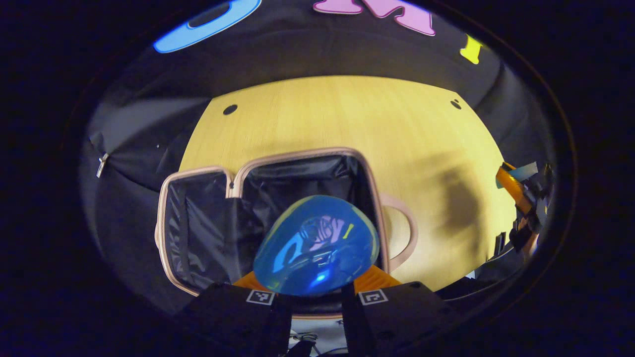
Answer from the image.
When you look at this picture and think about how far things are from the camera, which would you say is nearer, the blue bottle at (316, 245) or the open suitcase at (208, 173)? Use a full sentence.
The nearer to the camera, of the blue bottle at (316, 245) and the open suitcase at (208, 173), is the blue bottle.

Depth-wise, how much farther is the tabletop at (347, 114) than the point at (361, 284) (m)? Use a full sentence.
The difference in camera distance, the tabletop at (347, 114) minus the point at (361, 284), is 0.285 m.

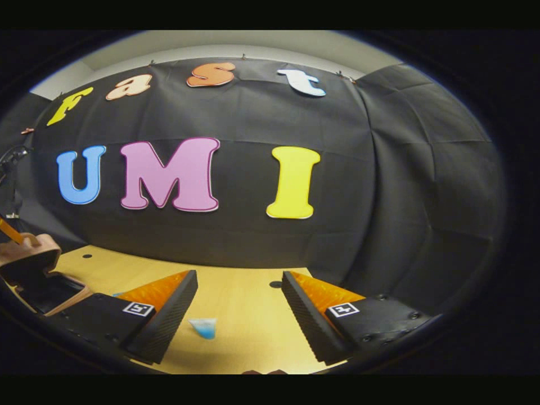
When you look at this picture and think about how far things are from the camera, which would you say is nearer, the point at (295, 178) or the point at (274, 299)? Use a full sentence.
The nearer to the camera, of the point at (295, 178) and the point at (274, 299), is the point at (274, 299).

